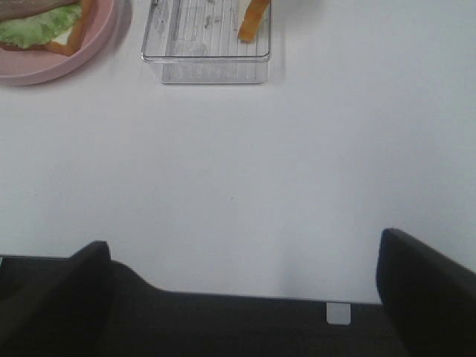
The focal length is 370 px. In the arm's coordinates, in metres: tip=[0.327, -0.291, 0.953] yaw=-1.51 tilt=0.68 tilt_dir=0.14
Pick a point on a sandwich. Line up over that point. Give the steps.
Sandwich: at (47, 25)
Going straight down, the gripper lands at: (248, 275)
Gap right in the picture ~ -0.221 m
Gap up in the picture ~ 0.269 m
Picture right, in the arm's axes = (cos(yaw), sin(yaw)) = (cos(-1.51), sin(-1.51)) = (0.061, -0.998)
Picture up, in the arm's axes = (-sin(yaw), cos(yaw)) = (0.998, 0.061)
Move = gap right * picture right + gap up * picture up = -0.221 * (0.061, -0.998) + 0.269 * (0.998, 0.061) = (0.255, 0.237) m
Goal = tip + move = (0.327, -0.291) + (0.255, 0.237) = (0.582, -0.054) m
Length of the move = sqrt(0.255**2 + 0.237**2) = 0.348 m
Lined up already (within 0.02 m)? 0.348 >= 0.02, so no
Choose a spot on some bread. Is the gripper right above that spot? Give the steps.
Bread: at (253, 16)
Going straight down, the gripper lands at: (248, 275)
Gap right in the picture ~ 0.009 m
Gap up in the picture ~ 0.265 m
Picture right, in the arm's axes = (cos(yaw), sin(yaw)) = (cos(-1.51), sin(-1.51)) = (0.061, -0.998)
Picture up, in the arm's axes = (-sin(yaw), cos(yaw)) = (0.998, 0.061)
Move = gap right * picture right + gap up * picture up = 0.009 * (0.061, -0.998) + 0.265 * (0.998, 0.061) = (0.265, 0.007) m
Goal = tip + move = (0.327, -0.291) + (0.265, 0.007) = (0.592, -0.284) m
Length of the move = sqrt(0.265**2 + 0.007**2) = 0.265 m
Lined up (within 0.02 m)? 0.265 >= 0.02, so no
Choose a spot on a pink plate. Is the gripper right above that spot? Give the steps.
Pink plate: at (22, 67)
Going straight down, the gripper lands at: (248, 275)
Gap right in the picture ~ -0.257 m
Gap up in the picture ~ 0.233 m
Picture right, in the arm's axes = (cos(yaw), sin(yaw)) = (cos(-1.51), sin(-1.51)) = (0.061, -0.998)
Picture up, in the arm's axes = (-sin(yaw), cos(yaw)) = (0.998, 0.061)
Move = gap right * picture right + gap up * picture up = -0.257 * (0.061, -0.998) + 0.233 * (0.998, 0.061) = (0.217, 0.271) m
Goal = tip + move = (0.327, -0.291) + (0.217, 0.271) = (0.544, -0.020) m
Length of the move = sqrt(0.217**2 + 0.271**2) = 0.347 m
Lined up (within 0.02 m)? 0.347 >= 0.02, so no
